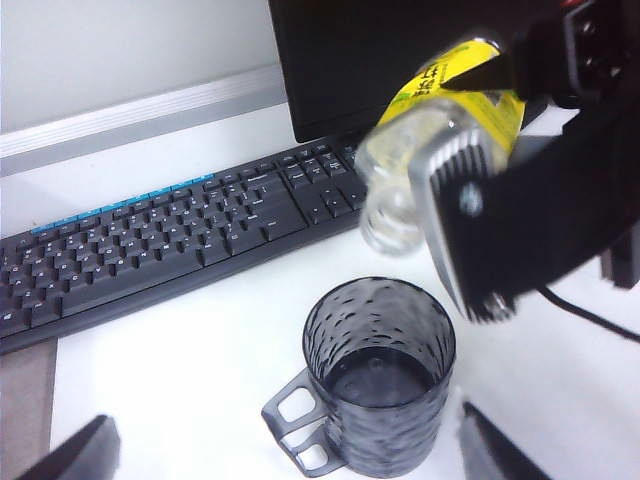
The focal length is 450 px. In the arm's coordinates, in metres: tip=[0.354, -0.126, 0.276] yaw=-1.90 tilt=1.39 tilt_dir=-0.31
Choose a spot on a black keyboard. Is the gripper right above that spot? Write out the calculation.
Black keyboard: at (151, 235)
Spot straight below the gripper: below the image
Offset right in the image ~ -0.174 m
Offset up in the image ~ 0.274 m
Image right, in the arm's axes = (cos(yaw), sin(yaw)) = (cos(-1.90), sin(-1.90)) = (-0.323, -0.946)
Image up, in the arm's axes = (-sin(yaw), cos(yaw)) = (0.946, -0.323)
Move = offset right * image right + offset up * image up = -0.174 * (-0.323, -0.946) + 0.274 * (0.946, -0.323) = (0.315, 0.076) m
Goal = tip + move = (0.354, -0.126) + (0.315, 0.076) = (0.669, -0.050) m
Length of the move = sqrt(0.315**2 + 0.076**2) = 0.324 m
Lined up (within 0.02 m)? 0.324 >= 0.02, so no
